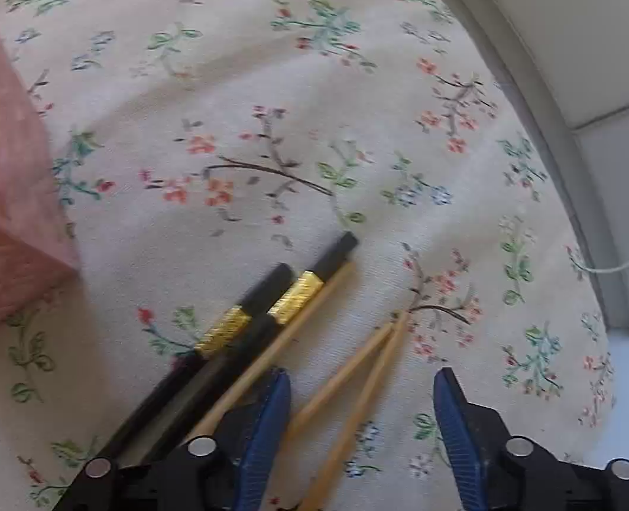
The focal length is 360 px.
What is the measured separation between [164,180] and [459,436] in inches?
4.81

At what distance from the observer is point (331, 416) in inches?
4.91

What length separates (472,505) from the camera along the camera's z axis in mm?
61

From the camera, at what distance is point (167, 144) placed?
0.397 feet

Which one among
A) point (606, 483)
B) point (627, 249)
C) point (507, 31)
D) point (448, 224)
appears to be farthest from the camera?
point (507, 31)

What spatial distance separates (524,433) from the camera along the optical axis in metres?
0.15

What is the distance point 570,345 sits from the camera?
0.557ft

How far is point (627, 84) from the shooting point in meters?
0.36

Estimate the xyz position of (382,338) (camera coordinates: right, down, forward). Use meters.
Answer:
(0.026, 0.032, 0.135)

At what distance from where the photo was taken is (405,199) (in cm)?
14.8

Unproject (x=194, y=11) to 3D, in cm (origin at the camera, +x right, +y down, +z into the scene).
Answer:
(-5.8, -11.0, 13.2)

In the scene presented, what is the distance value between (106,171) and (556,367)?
0.23 meters

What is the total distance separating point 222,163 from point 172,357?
0.07m

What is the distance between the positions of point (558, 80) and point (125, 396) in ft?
2.31

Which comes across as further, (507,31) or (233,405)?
(507,31)

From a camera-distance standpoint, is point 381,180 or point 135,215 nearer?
point 135,215

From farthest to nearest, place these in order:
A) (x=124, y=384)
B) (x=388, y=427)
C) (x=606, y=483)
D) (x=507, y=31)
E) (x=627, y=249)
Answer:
1. (x=507, y=31)
2. (x=627, y=249)
3. (x=388, y=427)
4. (x=124, y=384)
5. (x=606, y=483)

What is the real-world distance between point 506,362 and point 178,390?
14.6 cm

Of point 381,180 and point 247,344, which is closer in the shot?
point 247,344

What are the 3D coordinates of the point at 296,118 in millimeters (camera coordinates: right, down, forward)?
(-8, -54, 138)

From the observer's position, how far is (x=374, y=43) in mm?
157

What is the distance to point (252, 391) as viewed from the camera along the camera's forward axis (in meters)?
0.12

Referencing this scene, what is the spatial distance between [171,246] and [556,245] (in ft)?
0.64
